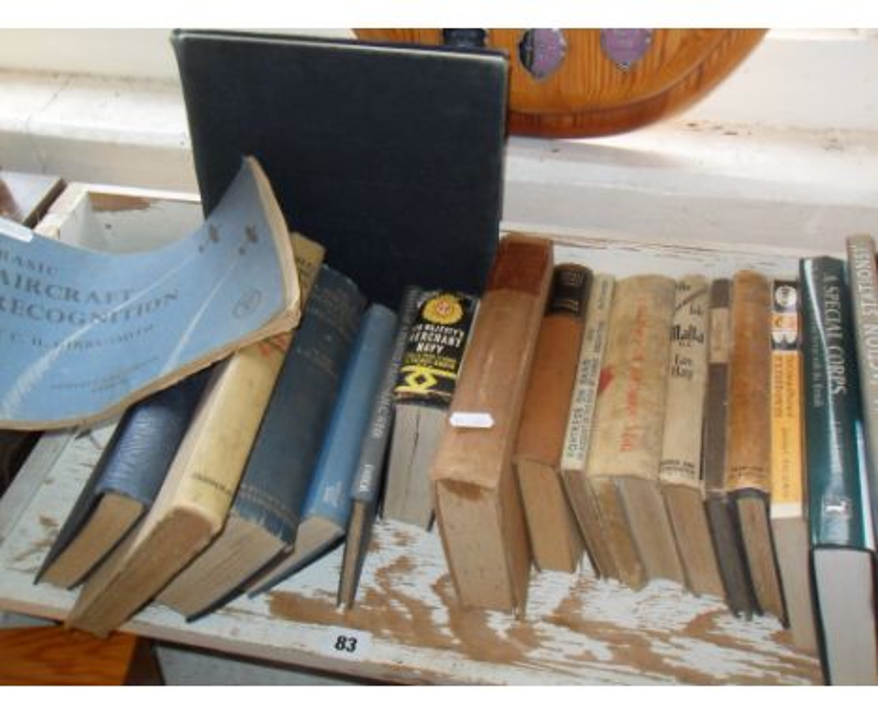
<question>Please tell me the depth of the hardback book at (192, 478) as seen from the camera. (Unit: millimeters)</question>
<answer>754 millimeters</answer>
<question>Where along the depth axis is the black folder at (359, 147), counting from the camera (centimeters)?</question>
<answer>83.7 centimeters</answer>
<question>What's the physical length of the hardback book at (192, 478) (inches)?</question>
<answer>9.5 inches</answer>
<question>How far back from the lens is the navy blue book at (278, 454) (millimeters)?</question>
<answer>797 millimeters</answer>
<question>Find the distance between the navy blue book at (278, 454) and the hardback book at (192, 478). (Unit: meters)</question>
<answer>0.060 meters</answer>
